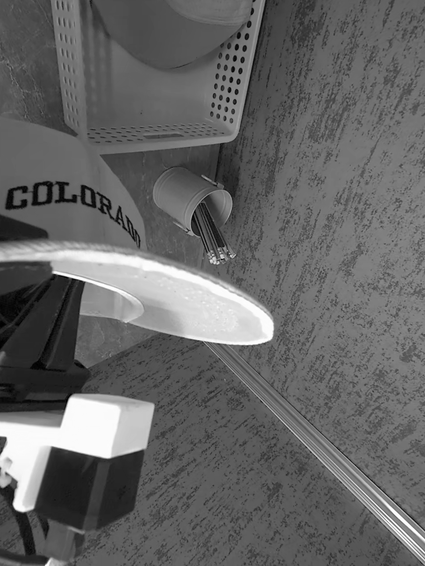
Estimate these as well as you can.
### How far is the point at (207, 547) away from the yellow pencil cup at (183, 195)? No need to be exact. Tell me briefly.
Roughly 646 millimetres.

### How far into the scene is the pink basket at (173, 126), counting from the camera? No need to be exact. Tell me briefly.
469 millimetres or so.

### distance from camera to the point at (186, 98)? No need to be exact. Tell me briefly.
About 477 millimetres from the camera.

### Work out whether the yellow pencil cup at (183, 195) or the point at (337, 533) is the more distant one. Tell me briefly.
The point at (337, 533) sits farther back.

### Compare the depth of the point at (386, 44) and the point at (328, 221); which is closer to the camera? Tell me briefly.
The point at (386, 44) sits closer.

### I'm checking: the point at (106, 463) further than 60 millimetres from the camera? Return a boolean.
True

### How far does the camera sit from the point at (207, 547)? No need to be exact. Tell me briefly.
That's 605 millimetres.

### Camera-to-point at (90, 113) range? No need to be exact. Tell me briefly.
403 millimetres or so.

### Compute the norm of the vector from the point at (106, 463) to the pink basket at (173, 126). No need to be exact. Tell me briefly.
About 477 millimetres apart.

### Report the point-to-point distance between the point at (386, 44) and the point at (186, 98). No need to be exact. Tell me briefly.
Somewhere around 277 millimetres.

